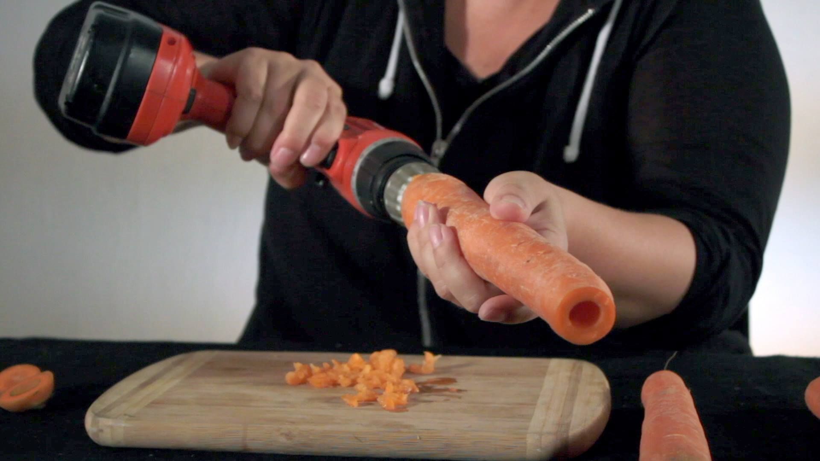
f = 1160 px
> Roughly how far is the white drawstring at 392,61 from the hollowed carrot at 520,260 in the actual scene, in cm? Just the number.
46.6
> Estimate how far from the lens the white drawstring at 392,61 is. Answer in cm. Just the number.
111.7
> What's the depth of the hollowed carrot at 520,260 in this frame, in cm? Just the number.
69.6
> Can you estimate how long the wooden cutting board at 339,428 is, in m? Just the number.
0.353
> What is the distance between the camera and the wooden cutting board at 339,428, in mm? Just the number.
757
